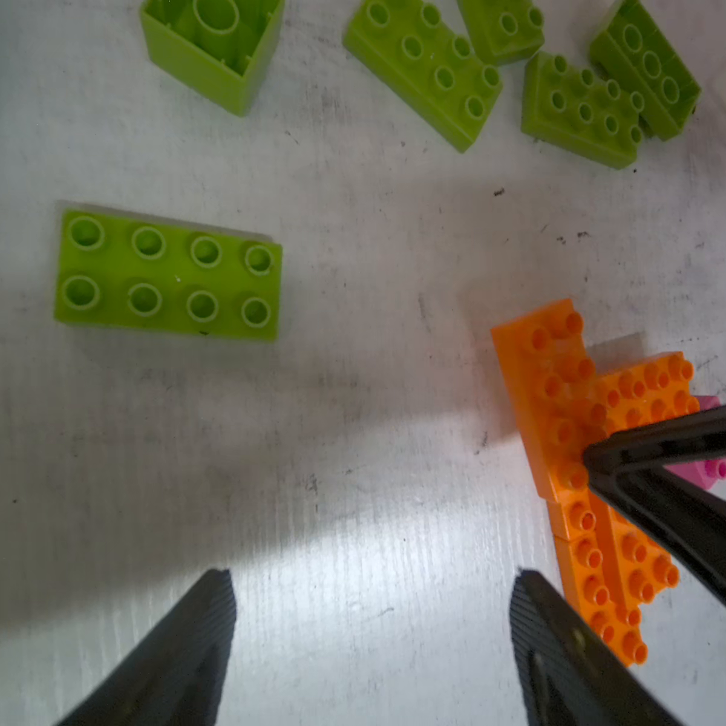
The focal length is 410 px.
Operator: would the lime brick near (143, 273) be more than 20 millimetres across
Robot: yep
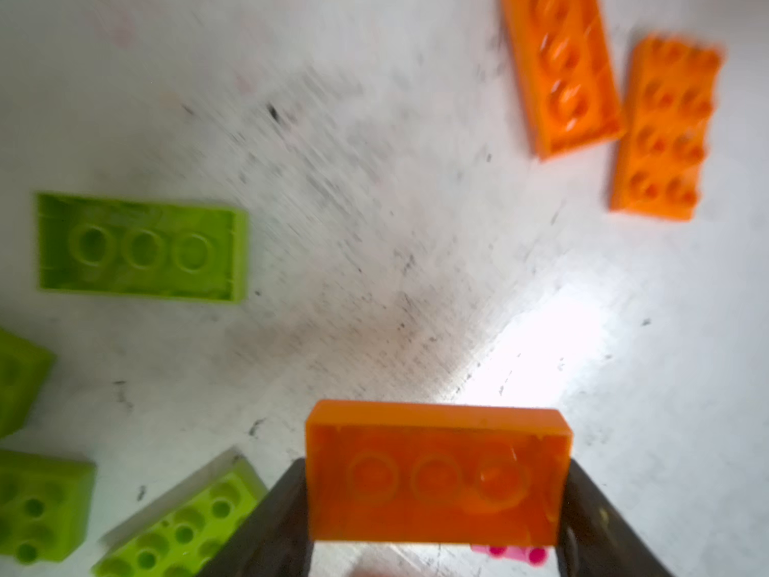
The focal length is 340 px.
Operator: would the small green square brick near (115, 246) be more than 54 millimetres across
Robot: nope
